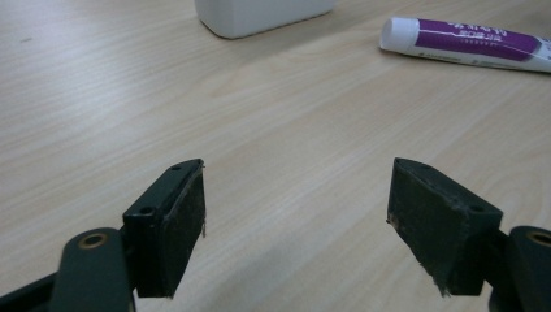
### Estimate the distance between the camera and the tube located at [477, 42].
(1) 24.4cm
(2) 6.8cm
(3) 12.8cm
(1) 24.4cm

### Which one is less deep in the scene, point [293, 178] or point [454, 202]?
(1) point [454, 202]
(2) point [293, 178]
(1) point [454, 202]

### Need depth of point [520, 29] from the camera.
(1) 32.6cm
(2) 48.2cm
(1) 32.6cm

